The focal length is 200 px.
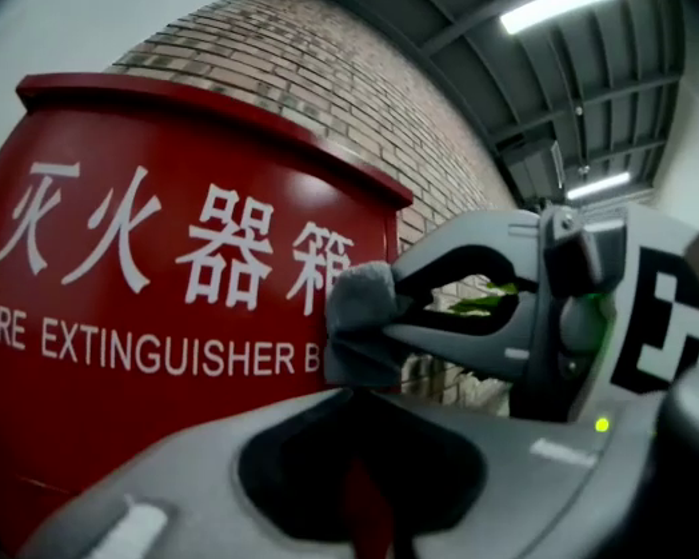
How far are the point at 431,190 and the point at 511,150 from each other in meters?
2.650

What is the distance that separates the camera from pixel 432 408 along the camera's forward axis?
0.224ft

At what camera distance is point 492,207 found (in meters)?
1.334

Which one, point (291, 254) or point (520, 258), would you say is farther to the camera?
point (291, 254)

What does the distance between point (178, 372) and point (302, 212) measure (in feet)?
0.378

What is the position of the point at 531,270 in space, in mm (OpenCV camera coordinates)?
(92, -6, 83)

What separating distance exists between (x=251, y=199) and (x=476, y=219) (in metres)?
0.130

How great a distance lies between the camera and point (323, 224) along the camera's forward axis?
13.7 cm

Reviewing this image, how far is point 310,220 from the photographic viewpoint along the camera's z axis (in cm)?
13.0

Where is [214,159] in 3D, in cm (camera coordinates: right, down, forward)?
(-7.9, -7.2, 9.6)

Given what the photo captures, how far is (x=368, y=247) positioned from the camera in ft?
0.525

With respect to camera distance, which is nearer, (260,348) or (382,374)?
(260,348)

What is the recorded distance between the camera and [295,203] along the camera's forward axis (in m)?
0.126

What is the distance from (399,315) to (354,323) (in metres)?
0.028

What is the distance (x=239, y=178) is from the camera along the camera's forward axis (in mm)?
105

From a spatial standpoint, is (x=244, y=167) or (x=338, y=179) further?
(x=338, y=179)

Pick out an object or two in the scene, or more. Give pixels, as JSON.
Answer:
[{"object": "brick wall", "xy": [351, 99]}]

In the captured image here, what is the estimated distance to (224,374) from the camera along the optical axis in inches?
3.32
